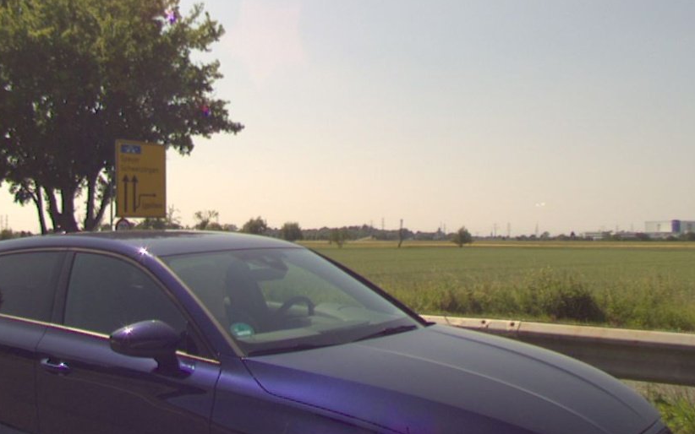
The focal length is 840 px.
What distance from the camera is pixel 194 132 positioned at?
30.5 m

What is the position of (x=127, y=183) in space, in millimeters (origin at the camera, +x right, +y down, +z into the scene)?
(-6545, -948, 24120)

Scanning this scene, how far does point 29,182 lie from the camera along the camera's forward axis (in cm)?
2938

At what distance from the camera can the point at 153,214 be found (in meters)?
25.3

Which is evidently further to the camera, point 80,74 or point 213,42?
point 213,42

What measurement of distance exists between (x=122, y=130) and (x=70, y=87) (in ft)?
17.1

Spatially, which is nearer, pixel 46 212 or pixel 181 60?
pixel 181 60

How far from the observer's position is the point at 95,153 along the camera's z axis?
2761 centimetres

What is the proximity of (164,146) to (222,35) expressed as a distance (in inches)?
182

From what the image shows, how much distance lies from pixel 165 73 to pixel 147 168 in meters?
3.48

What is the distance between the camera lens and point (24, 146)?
101 ft

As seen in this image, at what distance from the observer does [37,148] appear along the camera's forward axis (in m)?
27.7

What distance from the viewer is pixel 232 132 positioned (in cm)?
2828

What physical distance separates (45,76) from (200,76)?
521 cm

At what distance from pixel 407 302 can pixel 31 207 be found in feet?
103

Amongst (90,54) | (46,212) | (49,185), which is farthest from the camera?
(46,212)

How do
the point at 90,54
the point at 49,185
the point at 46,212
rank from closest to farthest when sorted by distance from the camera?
the point at 90,54 < the point at 49,185 < the point at 46,212

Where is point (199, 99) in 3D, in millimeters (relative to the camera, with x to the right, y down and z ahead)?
(-5558, -4198, 30473)

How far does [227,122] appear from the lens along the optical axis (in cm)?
2853

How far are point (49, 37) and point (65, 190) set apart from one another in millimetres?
6873

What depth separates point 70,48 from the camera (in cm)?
2450

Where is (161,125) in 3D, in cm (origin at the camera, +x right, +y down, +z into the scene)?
(-620, -294, 2708)
